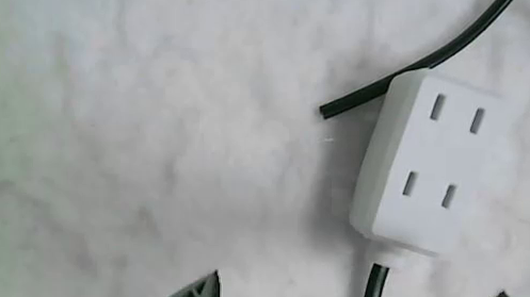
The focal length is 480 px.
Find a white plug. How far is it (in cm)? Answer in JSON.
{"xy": [438, 126], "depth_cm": 13.6}
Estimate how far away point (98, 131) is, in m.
0.156
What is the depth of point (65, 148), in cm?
15.6
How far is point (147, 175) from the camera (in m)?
0.156
